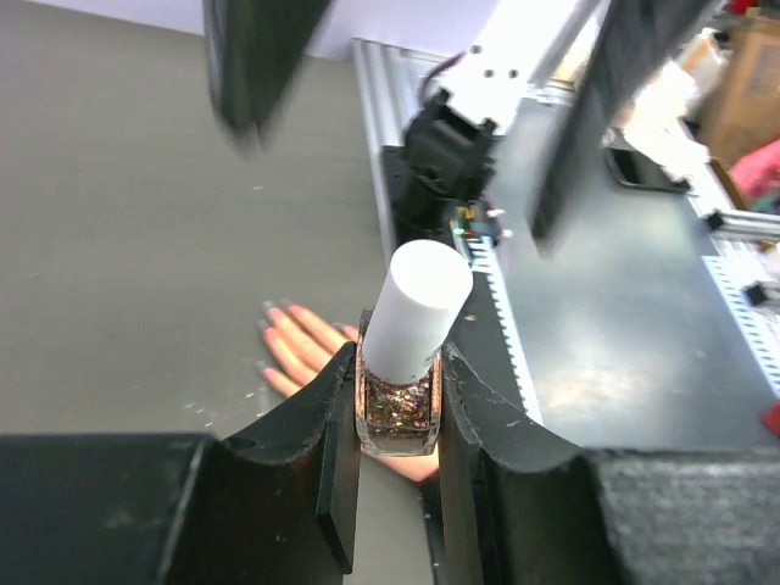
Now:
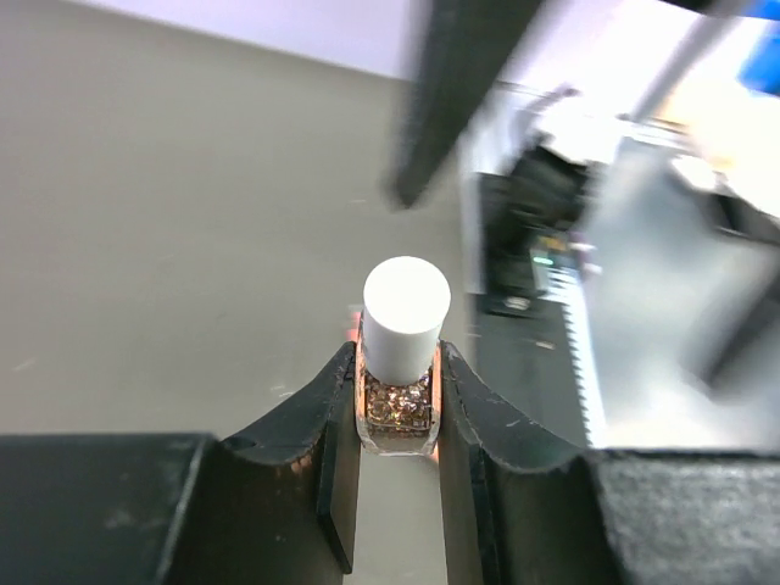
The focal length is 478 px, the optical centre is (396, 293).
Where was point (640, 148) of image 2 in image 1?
[539, 108]
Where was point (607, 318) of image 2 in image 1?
[526, 283]
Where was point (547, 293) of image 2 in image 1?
[471, 264]
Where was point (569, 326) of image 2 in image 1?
[494, 295]
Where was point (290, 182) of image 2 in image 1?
[178, 173]
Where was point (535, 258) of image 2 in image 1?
[455, 230]
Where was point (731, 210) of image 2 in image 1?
[632, 163]
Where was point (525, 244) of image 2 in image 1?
[444, 216]
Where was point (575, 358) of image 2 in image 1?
[503, 327]
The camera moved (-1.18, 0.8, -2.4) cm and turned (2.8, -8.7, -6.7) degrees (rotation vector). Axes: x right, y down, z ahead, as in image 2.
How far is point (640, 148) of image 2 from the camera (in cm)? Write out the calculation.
Match in image 1: (539, 108)
Lens distortion: small
With the camera's turn undone = (539, 108) rotated by (-2.8, 8.7, 6.7) degrees = (640, 147)
Disparity in y = 147 - 148 = -1 px, too small to triangulate
Depth by eye ≈ 72.4 cm
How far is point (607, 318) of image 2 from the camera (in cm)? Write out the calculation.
Match in image 1: (526, 283)
Lens distortion: small
With the camera's turn undone = (526, 283) rotated by (-2.8, 8.7, 6.7) degrees = (607, 327)
Disparity in y = 327 - 318 = 9 px, too small to triangulate
Depth by eye ≈ 53.2 cm
